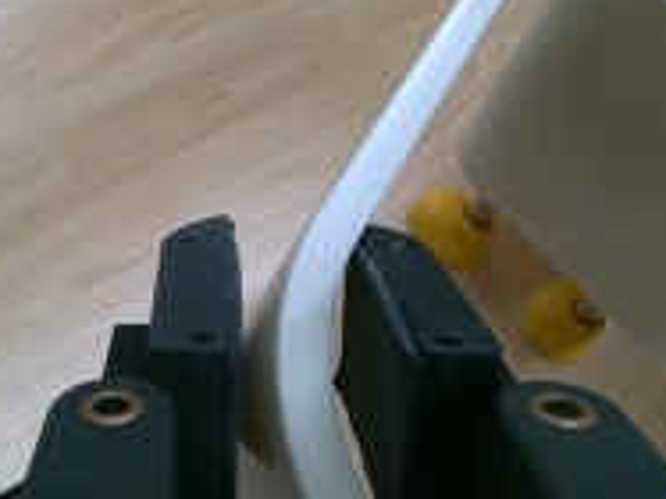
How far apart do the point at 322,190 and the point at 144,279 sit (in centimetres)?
11.5

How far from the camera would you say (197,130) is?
0.417m

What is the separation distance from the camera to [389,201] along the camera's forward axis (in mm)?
435

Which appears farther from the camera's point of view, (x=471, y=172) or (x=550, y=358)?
(x=550, y=358)

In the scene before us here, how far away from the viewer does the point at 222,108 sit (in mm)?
431

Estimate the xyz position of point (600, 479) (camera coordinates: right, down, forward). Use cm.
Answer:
(2.1, 1.8, 6.6)

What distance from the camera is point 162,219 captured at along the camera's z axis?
37.8 centimetres

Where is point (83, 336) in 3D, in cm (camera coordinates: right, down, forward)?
(-11.1, 3.9, 33.1)

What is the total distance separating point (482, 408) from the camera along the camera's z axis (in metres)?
0.080

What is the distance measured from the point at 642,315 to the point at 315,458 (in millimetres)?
275

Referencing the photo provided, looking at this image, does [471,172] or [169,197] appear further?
[169,197]

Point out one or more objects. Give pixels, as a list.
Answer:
- white rounded-square ring (436, 65)

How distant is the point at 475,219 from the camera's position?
1.329ft

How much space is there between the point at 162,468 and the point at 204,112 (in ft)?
1.247

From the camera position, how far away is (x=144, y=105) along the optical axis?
413mm

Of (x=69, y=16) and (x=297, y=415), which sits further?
(x=69, y=16)

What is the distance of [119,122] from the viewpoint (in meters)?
0.402

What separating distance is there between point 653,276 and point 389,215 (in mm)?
149
